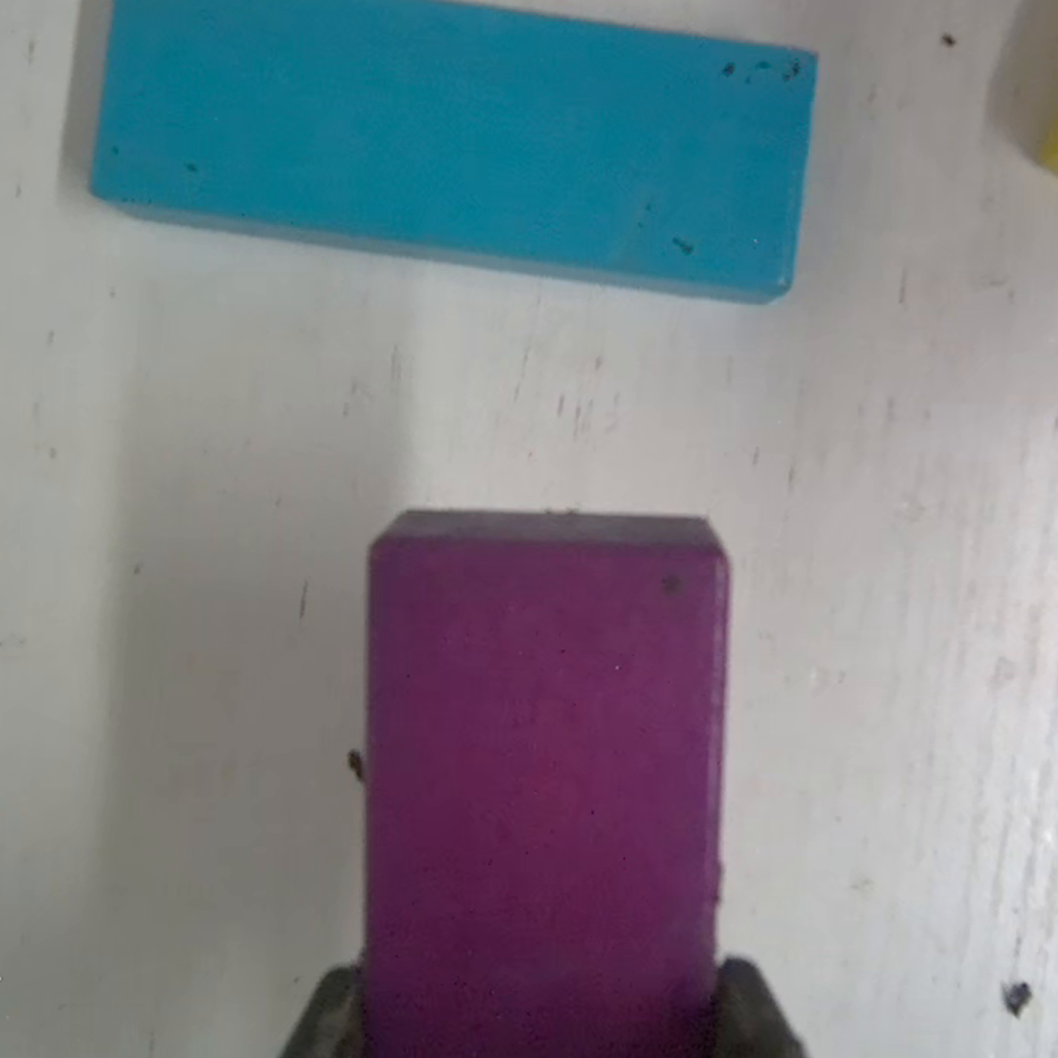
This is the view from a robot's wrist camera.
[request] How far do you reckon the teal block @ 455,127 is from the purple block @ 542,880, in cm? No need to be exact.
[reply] Around 8 cm.
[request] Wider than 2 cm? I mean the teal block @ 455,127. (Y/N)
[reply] Y.
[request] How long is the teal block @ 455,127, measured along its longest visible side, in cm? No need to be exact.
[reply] Around 9 cm.
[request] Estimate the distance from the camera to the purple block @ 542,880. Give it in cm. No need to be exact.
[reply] Around 8 cm.
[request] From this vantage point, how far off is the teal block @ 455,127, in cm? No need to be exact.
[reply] Around 13 cm.
